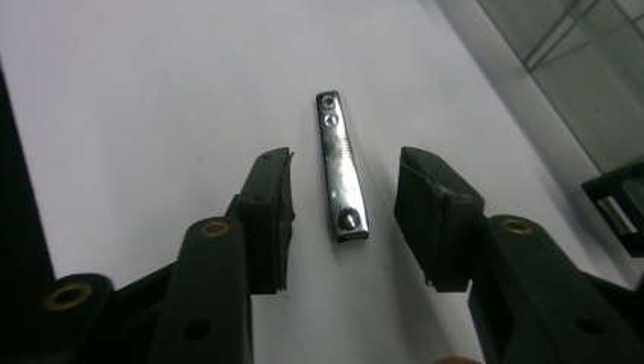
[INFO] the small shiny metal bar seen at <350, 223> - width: 10 mm
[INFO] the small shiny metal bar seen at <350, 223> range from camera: 110 mm
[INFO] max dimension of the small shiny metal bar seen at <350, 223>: 55 mm
